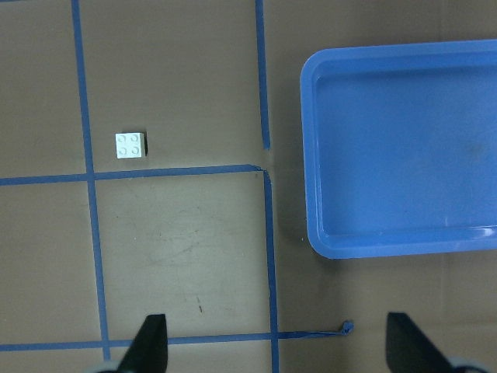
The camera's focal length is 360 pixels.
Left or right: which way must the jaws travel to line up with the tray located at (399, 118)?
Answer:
Right.
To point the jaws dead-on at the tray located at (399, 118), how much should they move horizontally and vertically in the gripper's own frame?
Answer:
Right by 0.184 metres, then up by 0.113 metres.
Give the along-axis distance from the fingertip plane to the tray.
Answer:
0.338 metres.
